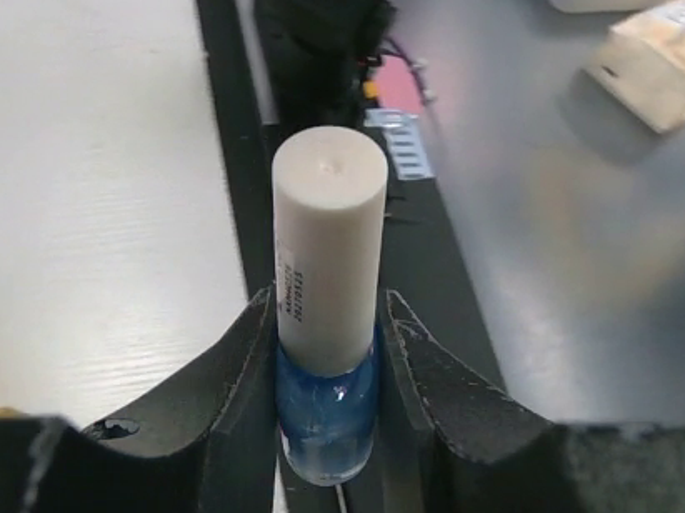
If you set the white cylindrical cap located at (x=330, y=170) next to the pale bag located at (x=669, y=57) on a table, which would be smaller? white cylindrical cap
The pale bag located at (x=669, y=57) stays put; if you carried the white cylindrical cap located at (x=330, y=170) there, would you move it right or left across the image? right
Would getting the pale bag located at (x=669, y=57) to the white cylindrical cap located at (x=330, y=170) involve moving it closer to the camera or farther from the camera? closer
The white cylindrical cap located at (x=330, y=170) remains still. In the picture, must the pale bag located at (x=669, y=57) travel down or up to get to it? down
